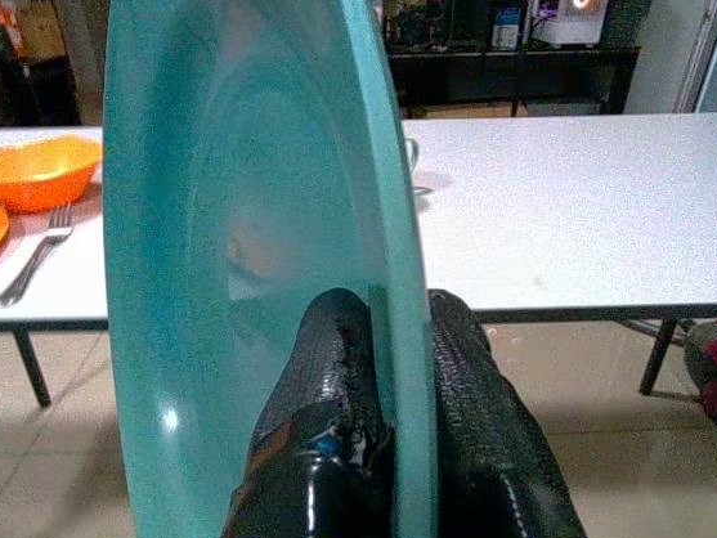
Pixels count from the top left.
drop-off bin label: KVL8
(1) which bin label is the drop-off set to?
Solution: Bin label KVL8
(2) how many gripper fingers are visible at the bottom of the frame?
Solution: Two fingers
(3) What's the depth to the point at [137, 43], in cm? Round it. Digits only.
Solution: 14
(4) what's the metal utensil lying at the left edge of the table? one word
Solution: Fork
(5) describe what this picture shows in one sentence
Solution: A black two-finger gripper holds a teal plate upright in front of a white table, with an orange bowl and a fork on the left and dark shelving behind.
